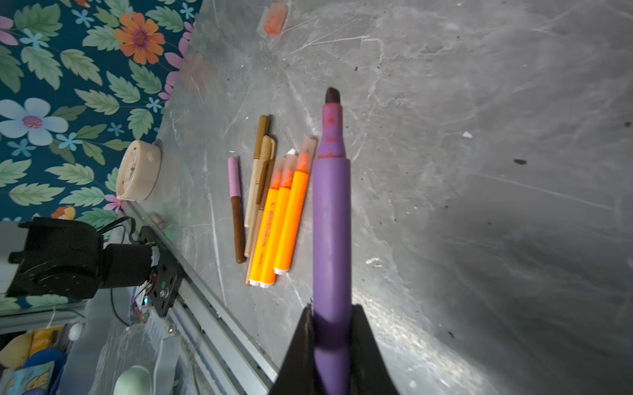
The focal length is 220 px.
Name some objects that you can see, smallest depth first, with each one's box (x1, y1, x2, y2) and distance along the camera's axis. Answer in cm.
1. orange highlighter: [274, 137, 317, 275]; 21.6 cm
2. orange highlighter: [259, 149, 298, 288]; 22.3 cm
3. orange marker cap: [296, 137, 317, 174]; 23.0 cm
4. orange marker cap: [281, 154, 298, 189]; 23.8 cm
5. orange marker cap: [270, 157, 286, 190]; 24.5 cm
6. orange highlighter: [249, 158, 285, 286]; 24.8 cm
7. gold pen: [245, 136, 276, 257]; 27.1 cm
8. gold pen: [244, 115, 270, 228]; 27.9 cm
9. brown marker: [228, 157, 246, 264]; 29.2 cm
10. beige round container: [117, 140, 161, 201]; 45.8 cm

